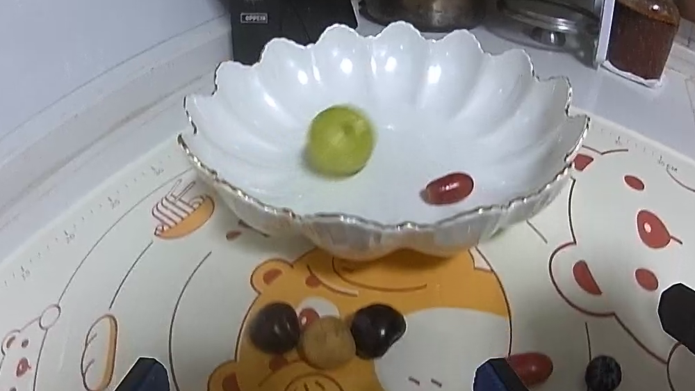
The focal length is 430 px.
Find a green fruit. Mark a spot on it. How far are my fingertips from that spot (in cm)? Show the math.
Where the fingertips would meet: pixel (320, 358), depth ~ 13.1 cm
Green fruit: pixel (340, 140), depth ~ 28.8 cm
Forward = object depth - fingertip depth = 28.8 - 13.1 = 15.7 cm
Right of the fingertips ~ 1.3 cm
Down from the fingertips ~ -10.7 cm
Straight-line distance = sqrt(forward**2 + right**2 + down**2) = sqrt(15.7**2 + 1.3**2 + (-10.7)**2) = 19.0 cm
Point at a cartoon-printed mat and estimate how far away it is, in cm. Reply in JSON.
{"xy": [639, 331], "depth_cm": 20.0}
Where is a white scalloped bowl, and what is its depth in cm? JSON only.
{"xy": [381, 100], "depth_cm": 37.7}
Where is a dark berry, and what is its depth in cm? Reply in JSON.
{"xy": [602, 373], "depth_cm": 17.4}
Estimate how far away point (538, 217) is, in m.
0.273
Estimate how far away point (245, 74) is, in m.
0.345
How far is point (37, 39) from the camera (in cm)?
32.3
